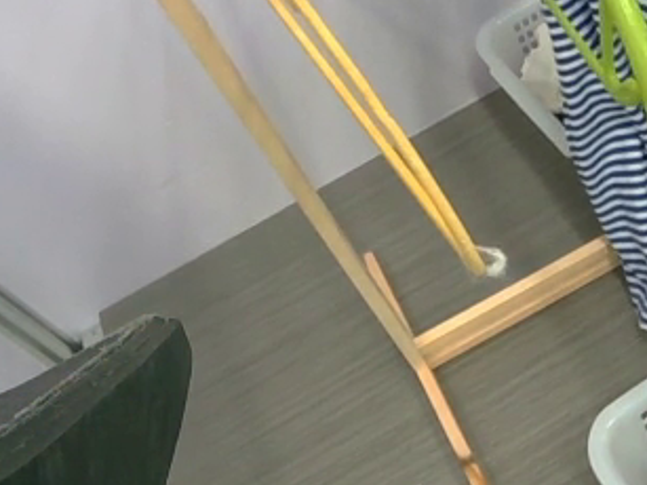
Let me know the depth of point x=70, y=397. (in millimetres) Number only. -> 109
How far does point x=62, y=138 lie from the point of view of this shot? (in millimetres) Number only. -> 786
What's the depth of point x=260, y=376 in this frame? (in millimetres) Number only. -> 812
